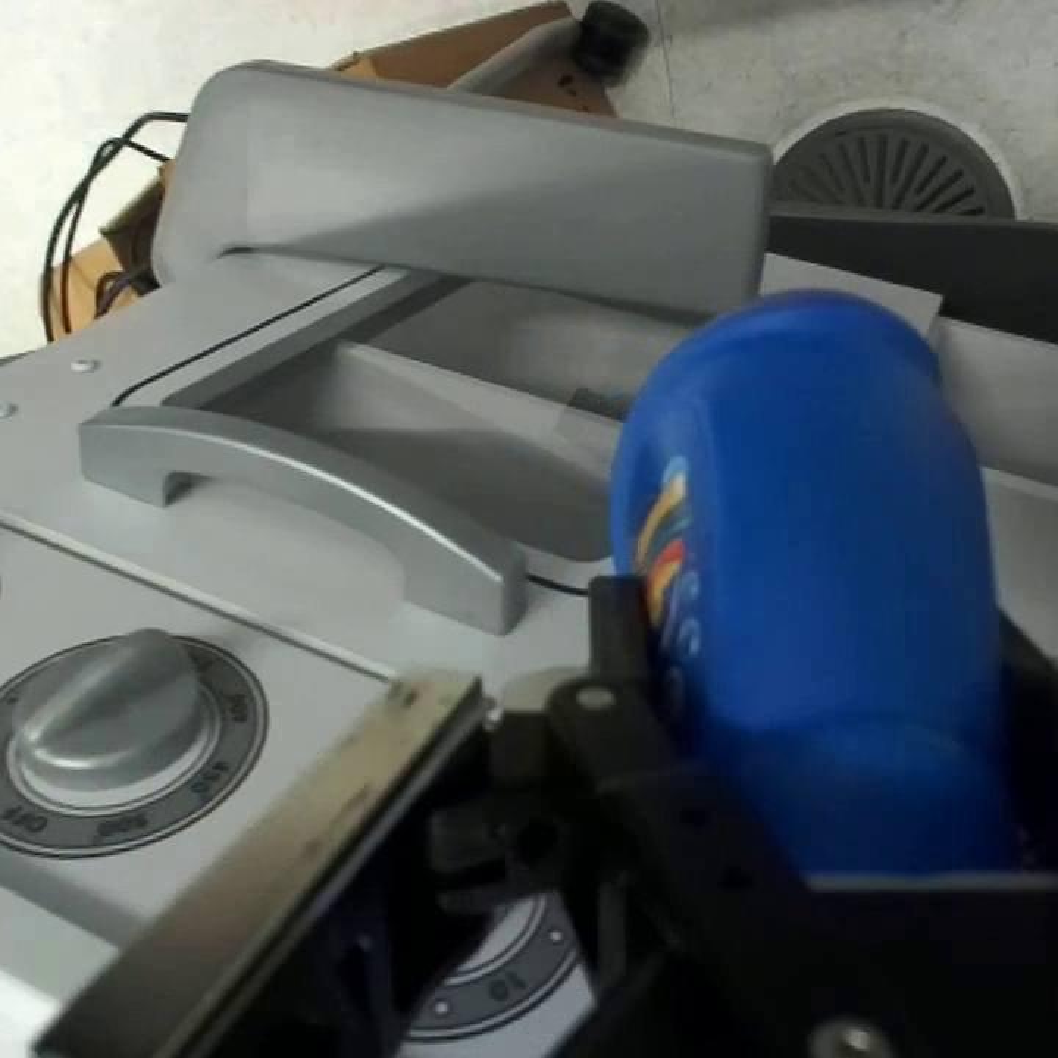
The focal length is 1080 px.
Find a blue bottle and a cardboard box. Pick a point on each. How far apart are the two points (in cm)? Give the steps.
Blue bottle: pixel (798, 490), depth ≈ 14.3 cm
Cardboard box: pixel (426, 60), depth ≈ 75.6 cm
Difference across the image ≈ 35.4 cm
Depth difference = 75.6 - 14.3 = 61.3 cm
Straight-line distance = √(difference across the image² + depth difference²) = √(35.4² + 61.3²) = 70.8 cm
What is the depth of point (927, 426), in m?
0.153
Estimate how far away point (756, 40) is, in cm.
92.1
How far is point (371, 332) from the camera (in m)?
0.405
